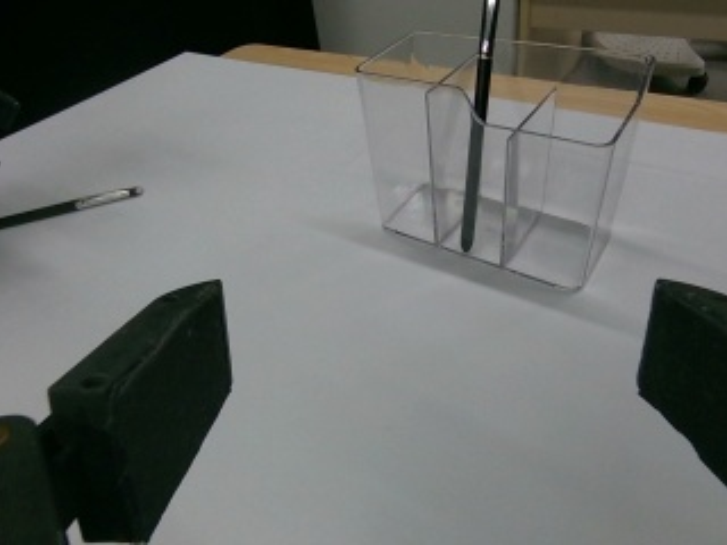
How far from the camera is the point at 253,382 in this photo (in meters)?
0.240

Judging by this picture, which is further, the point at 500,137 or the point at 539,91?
the point at 539,91

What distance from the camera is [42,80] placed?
117.4cm

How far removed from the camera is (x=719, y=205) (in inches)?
11.03

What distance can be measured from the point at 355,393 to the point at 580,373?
0.101 m

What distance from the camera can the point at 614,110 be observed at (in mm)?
234

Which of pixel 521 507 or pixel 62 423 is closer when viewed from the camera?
pixel 62 423

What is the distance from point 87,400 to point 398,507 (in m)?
0.152

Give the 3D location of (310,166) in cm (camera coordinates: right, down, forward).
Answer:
(-4.0, -8.1, 38.3)

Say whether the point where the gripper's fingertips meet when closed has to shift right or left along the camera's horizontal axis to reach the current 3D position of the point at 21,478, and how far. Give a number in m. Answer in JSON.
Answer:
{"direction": "left", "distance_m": 0.051}

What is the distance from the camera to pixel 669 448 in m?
0.185

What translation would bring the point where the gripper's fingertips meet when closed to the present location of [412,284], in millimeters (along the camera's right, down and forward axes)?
(13, 0, 161)

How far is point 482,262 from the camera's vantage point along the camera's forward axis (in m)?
0.277

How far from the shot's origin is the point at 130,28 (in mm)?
1322

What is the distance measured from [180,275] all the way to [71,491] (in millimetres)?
258

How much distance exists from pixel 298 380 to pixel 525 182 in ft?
0.462

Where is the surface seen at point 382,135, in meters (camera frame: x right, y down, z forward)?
(0.011, -0.072, 0.259)

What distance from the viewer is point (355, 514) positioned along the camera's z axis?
0.613 feet

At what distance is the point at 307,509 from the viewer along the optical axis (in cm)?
19.1

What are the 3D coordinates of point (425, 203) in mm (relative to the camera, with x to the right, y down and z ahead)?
(35, -38, 273)

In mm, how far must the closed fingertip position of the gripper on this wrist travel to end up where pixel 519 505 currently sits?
113

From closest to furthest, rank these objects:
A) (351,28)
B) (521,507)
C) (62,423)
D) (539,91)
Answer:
(62,423) → (521,507) → (539,91) → (351,28)

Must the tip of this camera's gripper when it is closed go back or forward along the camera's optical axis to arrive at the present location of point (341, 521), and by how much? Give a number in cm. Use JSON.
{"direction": "forward", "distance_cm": 7.4}

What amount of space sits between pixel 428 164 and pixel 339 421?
13.3 cm

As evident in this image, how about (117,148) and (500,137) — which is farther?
(117,148)

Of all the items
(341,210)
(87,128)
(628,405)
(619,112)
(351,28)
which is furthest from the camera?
(351,28)
